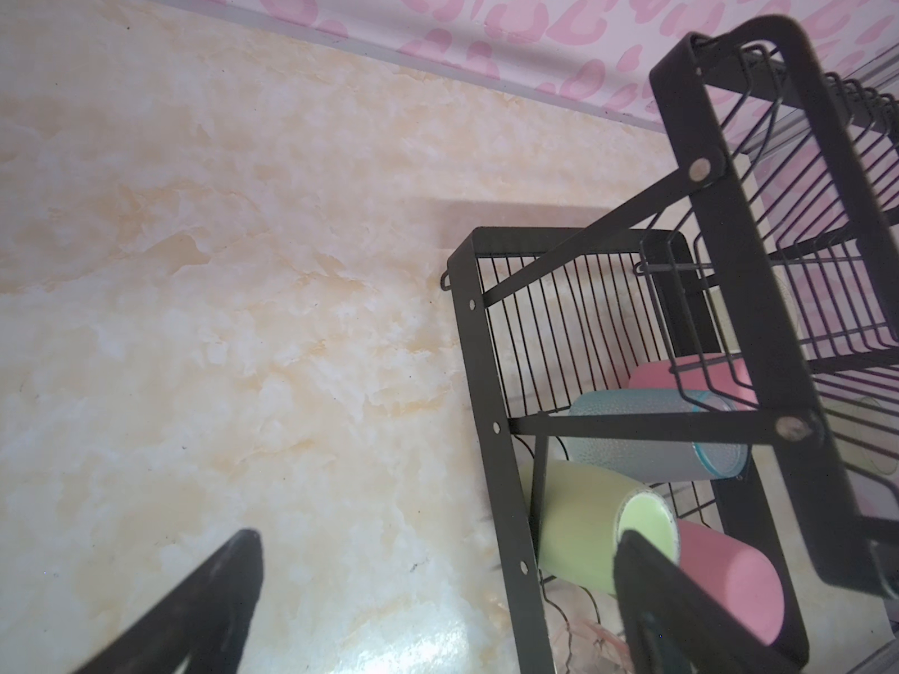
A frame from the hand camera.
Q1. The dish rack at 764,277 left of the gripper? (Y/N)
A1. N.

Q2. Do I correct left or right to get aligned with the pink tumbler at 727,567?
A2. Right.

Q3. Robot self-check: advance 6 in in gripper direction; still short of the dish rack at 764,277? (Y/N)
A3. N.

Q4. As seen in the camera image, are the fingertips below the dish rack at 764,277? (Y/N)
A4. Y.

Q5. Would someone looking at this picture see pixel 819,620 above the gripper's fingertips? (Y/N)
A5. N.

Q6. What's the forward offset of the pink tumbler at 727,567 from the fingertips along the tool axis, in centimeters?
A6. 10.3 cm.

